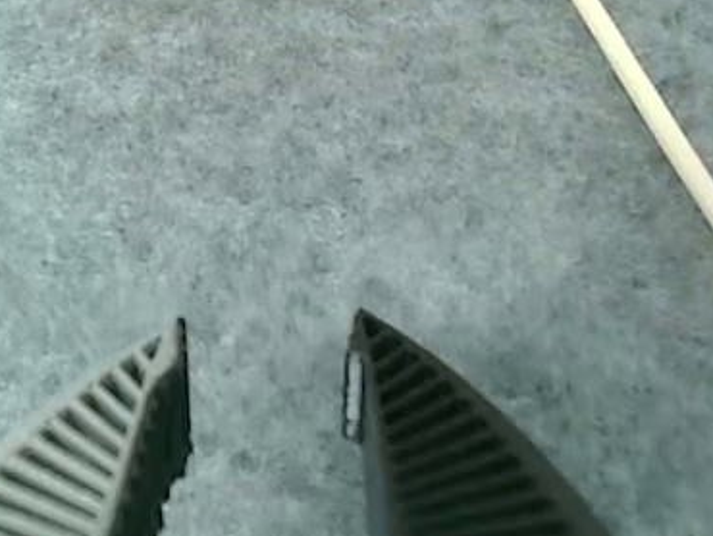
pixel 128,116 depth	215 mm
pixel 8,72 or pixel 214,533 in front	pixel 214,533
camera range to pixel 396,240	204 mm
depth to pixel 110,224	206 mm
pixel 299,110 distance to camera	216 mm
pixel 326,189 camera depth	208 mm
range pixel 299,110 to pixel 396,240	42 mm
